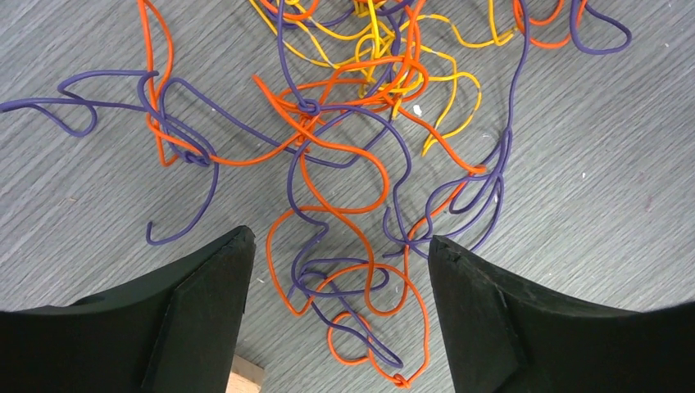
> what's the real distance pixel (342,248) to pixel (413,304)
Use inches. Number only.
2.0
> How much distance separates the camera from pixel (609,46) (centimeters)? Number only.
17.7
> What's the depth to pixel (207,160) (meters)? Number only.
0.161
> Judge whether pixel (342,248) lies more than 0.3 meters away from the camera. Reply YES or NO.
NO.
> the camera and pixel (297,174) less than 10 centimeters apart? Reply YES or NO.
NO.
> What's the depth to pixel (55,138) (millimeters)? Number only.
158
